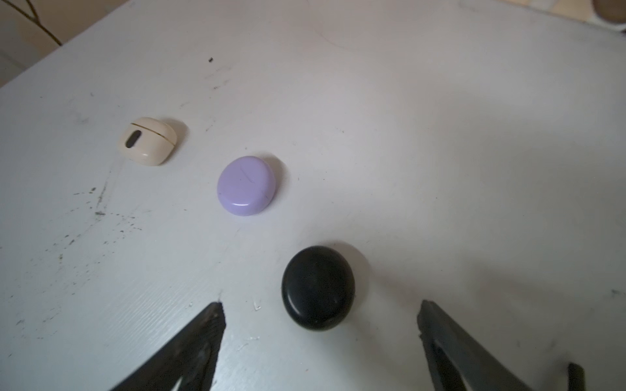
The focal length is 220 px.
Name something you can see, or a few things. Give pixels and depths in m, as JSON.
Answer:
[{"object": "black case", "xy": [318, 287], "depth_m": 0.142}]

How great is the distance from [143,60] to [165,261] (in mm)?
281

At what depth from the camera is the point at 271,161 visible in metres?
0.207

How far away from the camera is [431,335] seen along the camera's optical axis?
8.9 centimetres

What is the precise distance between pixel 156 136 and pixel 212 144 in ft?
0.165

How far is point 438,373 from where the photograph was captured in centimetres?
8.4

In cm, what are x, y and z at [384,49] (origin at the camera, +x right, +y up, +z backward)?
(7.1, 14.7, -24.6)

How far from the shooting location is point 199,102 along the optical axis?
25.4cm

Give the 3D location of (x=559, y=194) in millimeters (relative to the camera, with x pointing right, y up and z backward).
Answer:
(174, -3, -160)

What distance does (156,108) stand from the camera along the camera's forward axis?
26.1 cm

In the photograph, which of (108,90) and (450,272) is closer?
(450,272)

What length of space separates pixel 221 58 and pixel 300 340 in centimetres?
30.8

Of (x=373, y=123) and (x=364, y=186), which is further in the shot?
(x=373, y=123)

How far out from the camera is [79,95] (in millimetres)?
293

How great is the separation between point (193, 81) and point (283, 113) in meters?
0.136

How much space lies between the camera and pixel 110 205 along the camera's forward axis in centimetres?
21.5

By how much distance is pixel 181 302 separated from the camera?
0.169 meters

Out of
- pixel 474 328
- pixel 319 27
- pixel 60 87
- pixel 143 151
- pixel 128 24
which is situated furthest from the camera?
pixel 128 24
